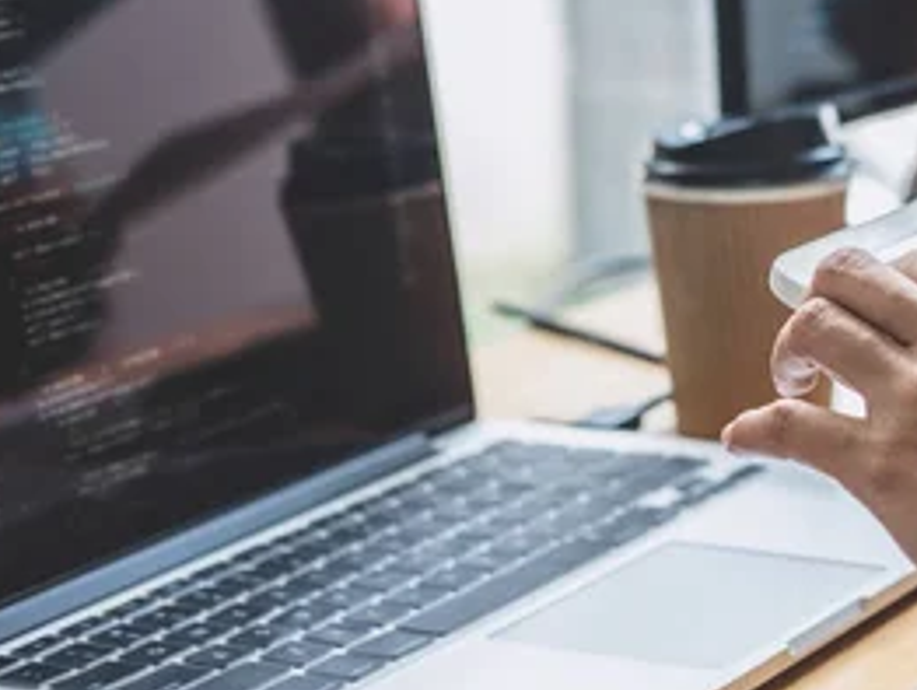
Operator: From the laptop keyboard at x=362, y=583, how far is the coffee cup at x=736, y=246?
Robot: About 0.21 meters
Operator: How long is the coffee cup at x=736, y=246?
Robot: About 0.11 meters
